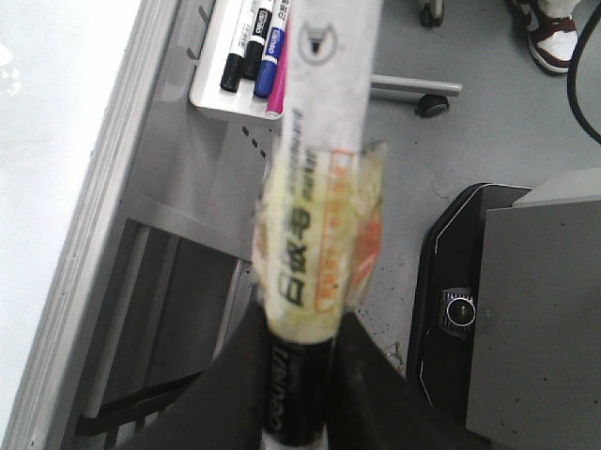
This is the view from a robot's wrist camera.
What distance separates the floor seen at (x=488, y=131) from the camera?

1051 mm

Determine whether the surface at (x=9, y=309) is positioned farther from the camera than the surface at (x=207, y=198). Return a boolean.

false

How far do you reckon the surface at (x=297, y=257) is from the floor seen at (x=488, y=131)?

1064 mm

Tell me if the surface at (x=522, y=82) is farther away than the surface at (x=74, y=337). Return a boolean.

true

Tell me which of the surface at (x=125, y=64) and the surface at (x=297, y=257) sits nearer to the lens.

the surface at (x=297, y=257)

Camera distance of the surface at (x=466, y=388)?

803 mm

